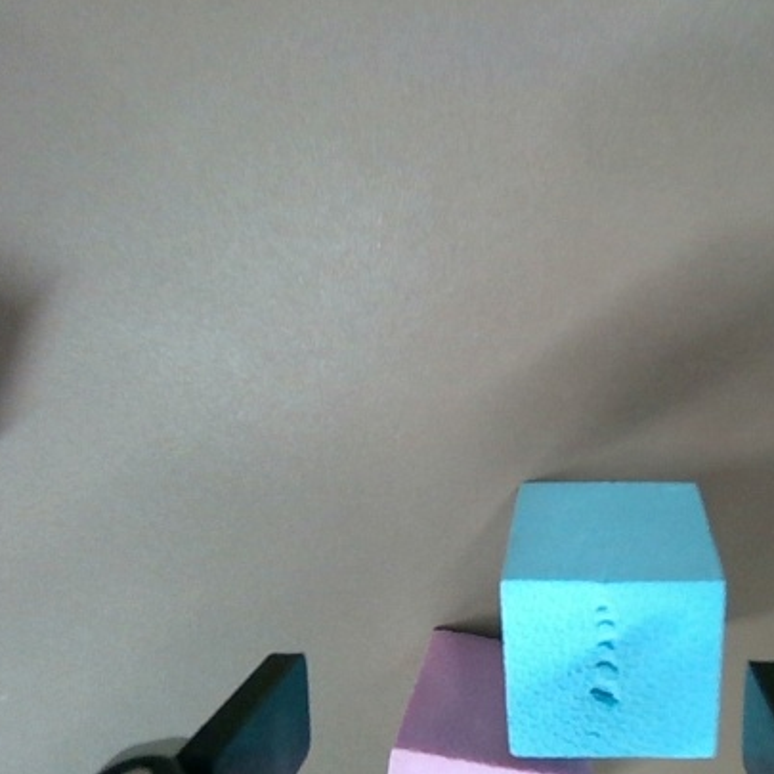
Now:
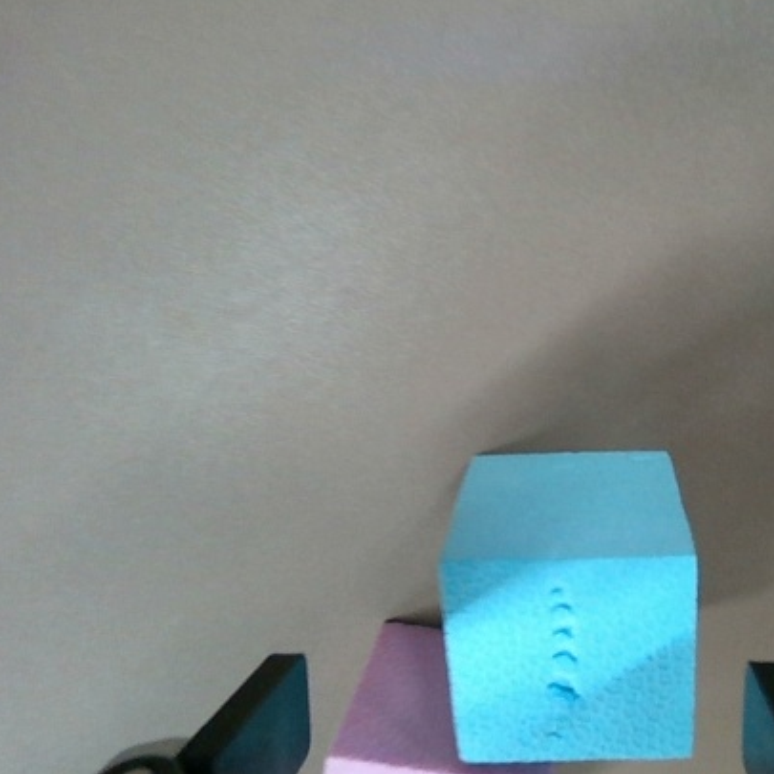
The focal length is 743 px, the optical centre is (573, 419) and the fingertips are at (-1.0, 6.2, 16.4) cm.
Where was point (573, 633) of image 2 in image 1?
[614, 646]
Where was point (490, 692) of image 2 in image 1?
[540, 696]
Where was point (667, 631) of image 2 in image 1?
[697, 646]
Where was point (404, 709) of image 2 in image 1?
[456, 708]
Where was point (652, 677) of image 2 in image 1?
[682, 686]
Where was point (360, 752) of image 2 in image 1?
[419, 745]
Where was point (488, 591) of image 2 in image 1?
[541, 607]
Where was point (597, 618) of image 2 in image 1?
[636, 633]
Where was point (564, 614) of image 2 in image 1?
[607, 629]
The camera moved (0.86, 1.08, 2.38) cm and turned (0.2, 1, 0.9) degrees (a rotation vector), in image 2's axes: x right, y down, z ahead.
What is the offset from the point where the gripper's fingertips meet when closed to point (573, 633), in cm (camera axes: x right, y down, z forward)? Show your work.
Same point in image 1: (614, 646)
Lens distortion: small
With the camera's turn undone = (614, 646) rotated by (-0.2, -1, -0.9) degrees = (605, 648)
Parallax in x = 605 − 573 = 32 px
Pixels from centre = 605 − 573 = 32 px
Depth = (focal length × move right − pixels from centre × move ahead) / parallax = (743 × 0.86 − 32 × 2.38) / 32 = (638.98 − 76.16) / 32 = 562.82 / 32 = 17.6 cm
Right of the camera = (x − centre x) × depth / focal length = (573 − 573) × 17.6 / 743 = 0.0 cm
Down from the camera = (y − centre y) × depth / focal length = (633 − 419) × 17.6 / 743 = 5.1 cm
From the fingertips = (right, down, depth) − fingertips = (0.0, 5.1, 17.6) − (-1.0, 6.2, 16.4) = (1.0, -1.1, 1.2) cm
Would closing now pinch that exact spot? maybe
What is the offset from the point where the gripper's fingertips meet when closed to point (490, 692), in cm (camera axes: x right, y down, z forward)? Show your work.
Same point in image 1: (540, 696)
Lens distortion: small
With the camera's turn undone = (540, 696) rotated by (-0.2, -1, -0.9) degrees = (531, 700)
Parallax in x = 531 − 490 = 41 px
Pixels from centre = 531 − 573 = -42 px
Depth = (focal length × move right − pixels from centre × move ahead) / parallax = (743 × 0.86 − (-42) × 2.38) / 41 = (638.98 − (-99.96)) / 41 = 738.94 / 41 = 18.0 cm
Right of the camera = (x − centre x) × depth / focal length = (490 − 573) × 18.0 / 743 = -2.0 cm
Down from the camera = (y − centre y) × depth / focal length = (692 − 419) × 18.0 / 743 = 6.6 cm
From the fingertips = (right, down, depth) − fingertips = (-2.0, 6.6, 18.0) − (-1.0, 6.2, 16.4) = (-1.0, 0.4, 1.6) cm
Would closing now pinch that exact spot? no
